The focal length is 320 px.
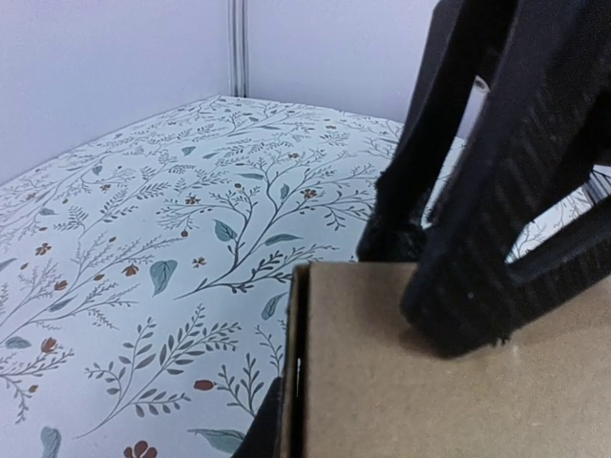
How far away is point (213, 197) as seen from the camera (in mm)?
285

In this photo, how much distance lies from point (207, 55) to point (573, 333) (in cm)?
70.4

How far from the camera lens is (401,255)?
0.07 m

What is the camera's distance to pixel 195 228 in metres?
0.24

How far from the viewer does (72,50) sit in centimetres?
34.7

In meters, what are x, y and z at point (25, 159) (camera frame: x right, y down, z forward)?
(-0.395, -0.092, 0.340)

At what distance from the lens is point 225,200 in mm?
281

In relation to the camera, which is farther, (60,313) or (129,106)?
(129,106)

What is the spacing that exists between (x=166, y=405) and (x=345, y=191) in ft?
0.77

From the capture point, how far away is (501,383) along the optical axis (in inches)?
1.65

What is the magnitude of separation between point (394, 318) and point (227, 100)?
0.64 m

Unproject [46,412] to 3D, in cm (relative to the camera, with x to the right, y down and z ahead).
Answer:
(-12.9, 9.5, 10.9)

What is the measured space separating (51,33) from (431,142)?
518mm

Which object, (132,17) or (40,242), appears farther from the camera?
(132,17)

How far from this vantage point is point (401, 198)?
64mm

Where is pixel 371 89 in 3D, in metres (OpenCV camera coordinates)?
(0.128, -0.251, 0.560)

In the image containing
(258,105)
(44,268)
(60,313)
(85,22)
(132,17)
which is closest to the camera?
(60,313)

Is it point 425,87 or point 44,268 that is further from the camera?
point 44,268

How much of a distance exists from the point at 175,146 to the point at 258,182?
16.2 cm

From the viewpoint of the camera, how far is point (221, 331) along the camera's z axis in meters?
0.17

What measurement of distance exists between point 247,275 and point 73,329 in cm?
11.7

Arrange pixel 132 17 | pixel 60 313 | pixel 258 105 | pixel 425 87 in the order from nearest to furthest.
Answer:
pixel 425 87, pixel 60 313, pixel 132 17, pixel 258 105

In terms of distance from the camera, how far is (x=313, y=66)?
597 mm
